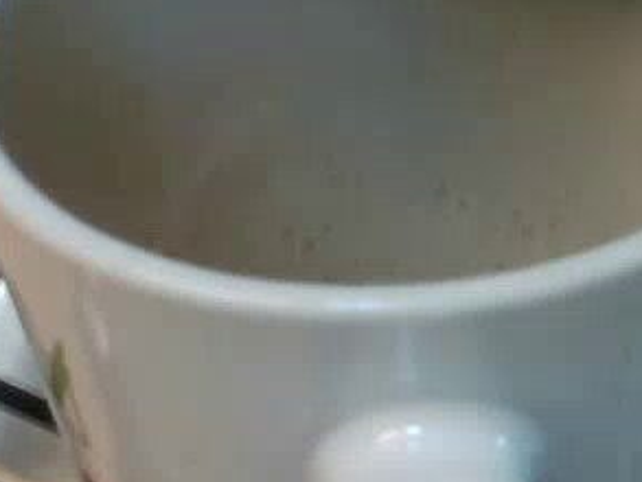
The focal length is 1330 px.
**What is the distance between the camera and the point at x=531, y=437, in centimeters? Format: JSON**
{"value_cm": 11}

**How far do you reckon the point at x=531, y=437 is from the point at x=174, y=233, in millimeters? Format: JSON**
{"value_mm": 70}

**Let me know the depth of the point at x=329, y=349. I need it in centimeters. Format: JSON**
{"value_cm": 10}

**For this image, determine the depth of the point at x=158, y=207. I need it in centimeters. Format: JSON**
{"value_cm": 16}

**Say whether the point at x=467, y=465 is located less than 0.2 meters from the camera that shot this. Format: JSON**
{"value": true}

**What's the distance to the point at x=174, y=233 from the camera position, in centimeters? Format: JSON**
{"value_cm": 16}

